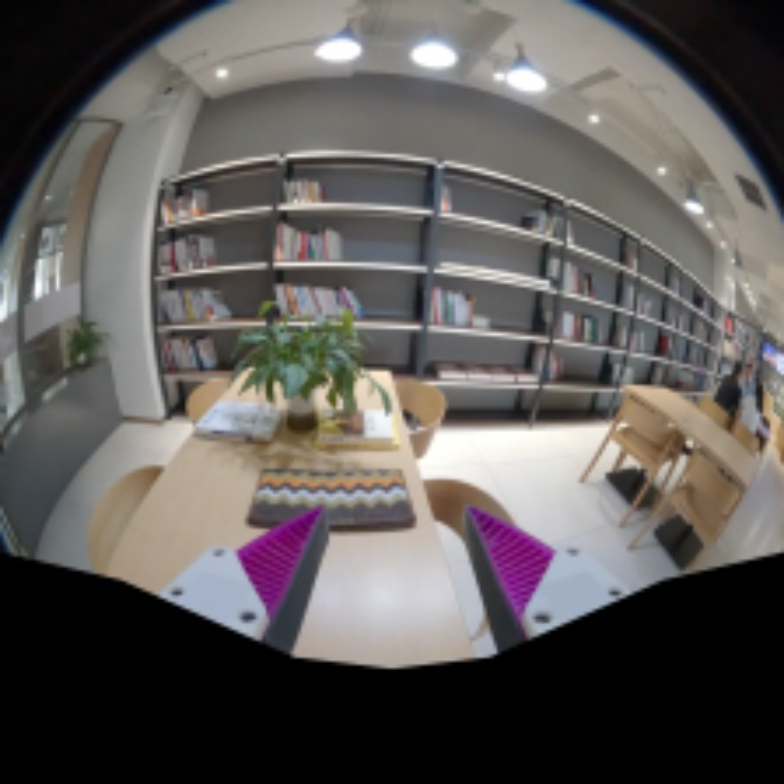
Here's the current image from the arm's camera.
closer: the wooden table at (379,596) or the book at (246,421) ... wooden table
